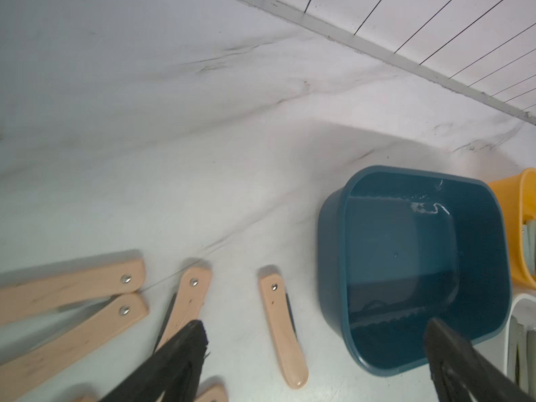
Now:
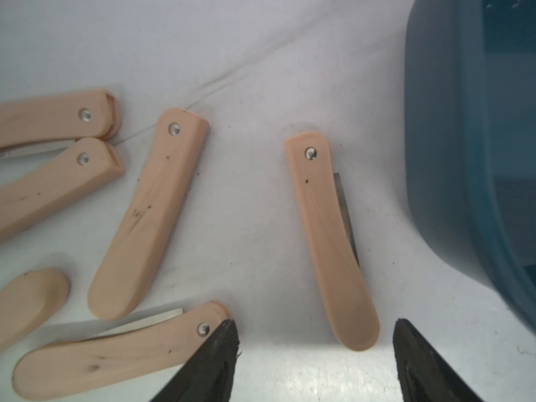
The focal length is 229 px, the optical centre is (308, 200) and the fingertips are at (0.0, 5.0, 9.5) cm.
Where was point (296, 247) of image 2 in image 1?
[263, 337]
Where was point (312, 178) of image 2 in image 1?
[275, 300]
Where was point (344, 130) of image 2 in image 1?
[288, 267]
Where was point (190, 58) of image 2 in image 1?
[198, 231]
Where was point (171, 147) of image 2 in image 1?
[192, 294]
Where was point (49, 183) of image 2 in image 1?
[93, 333]
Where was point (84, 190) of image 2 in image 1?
[119, 331]
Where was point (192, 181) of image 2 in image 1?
[200, 309]
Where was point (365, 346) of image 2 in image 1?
[300, 384]
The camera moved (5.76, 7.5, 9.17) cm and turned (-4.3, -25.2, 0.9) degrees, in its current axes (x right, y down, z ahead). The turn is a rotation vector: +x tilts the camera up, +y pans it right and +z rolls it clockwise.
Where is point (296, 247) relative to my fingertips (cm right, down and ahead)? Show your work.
Match in image 1: (263, 337)
Lens distortion: small
Without the rotation = (263, 337) rotated by (4.3, 25.2, -0.9) degrees = (367, 316)
Shift in x = 367 - 296 = 71 px
Pixels from centre = 367 - 308 = 59 px
Depth = (focal length * move right - pixels from centre * move ahead) / shift = (229 * 5.76 - 59 * 9.17) / 71 = (1319.04 - 541.03) / 71 = 778.01 / 71 = 11.0 cm
Right of the camera: about -0.6 cm
Down from the camera: about 2.1 cm
Offset = (right, down, depth) - fingertips = (-0.6, 2.1, 11.0) - (0.0, 5.0, 9.5) = (-0.6, -2.9, 1.5) cm
If I closed now, would that point be between the fingertips? no
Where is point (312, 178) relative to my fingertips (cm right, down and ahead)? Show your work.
Match in image 1: (275, 300)
Lens distortion: small, but non-square pixels can throw off triangulation
Estimated depth: about 10.4 cm
Right of the camera = (x - centre x) * depth / focal length = (312 - 308) * 10.4 / 229 = 0.2 cm
Down from the camera = (y - centre y) * depth / focal length = (178 - 200) * 10.4 / 229 = -1.0 cm
Offset = (right, down, depth) - fingertips = (0.2, -1.0, 10.4) - (0.0, 5.0, 9.5) = (0.2, -6.0, 0.9) cm
If I closed now, would that point be between the fingertips? no
